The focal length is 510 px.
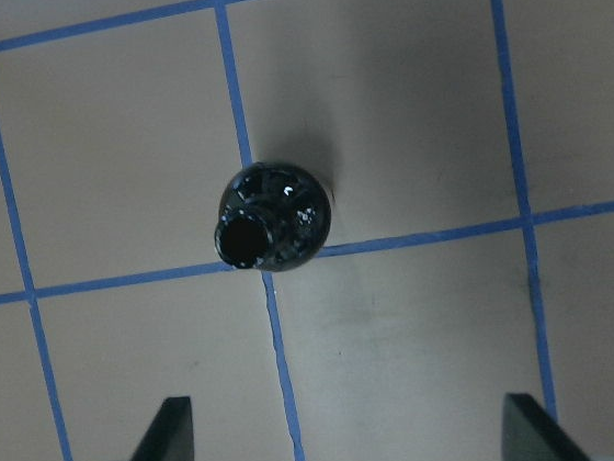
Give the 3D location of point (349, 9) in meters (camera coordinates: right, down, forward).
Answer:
(0.037, -0.195, 0.443)

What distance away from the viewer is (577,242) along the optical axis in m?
0.453

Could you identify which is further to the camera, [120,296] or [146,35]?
[120,296]

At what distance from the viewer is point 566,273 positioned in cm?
45.7

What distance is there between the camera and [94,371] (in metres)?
0.506

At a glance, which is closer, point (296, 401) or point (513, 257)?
point (513, 257)

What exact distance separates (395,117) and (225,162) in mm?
160

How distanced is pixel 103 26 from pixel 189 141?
0.130m

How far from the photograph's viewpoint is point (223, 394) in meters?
0.498

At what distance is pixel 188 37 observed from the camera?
45.8cm

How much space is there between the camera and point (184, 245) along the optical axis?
19.01 inches

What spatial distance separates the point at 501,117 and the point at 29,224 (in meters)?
0.454

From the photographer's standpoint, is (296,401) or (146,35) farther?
(296,401)

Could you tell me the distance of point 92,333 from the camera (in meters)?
0.501

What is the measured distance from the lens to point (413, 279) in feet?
1.538

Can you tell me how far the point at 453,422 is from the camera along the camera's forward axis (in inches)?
19.00

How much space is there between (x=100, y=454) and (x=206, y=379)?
0.460 feet

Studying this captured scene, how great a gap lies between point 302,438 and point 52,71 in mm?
422

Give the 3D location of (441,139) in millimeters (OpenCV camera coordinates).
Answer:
(120, -81, 451)

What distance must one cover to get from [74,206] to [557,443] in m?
0.470

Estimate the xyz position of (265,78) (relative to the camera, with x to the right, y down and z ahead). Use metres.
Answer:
(-0.037, -0.138, 0.457)
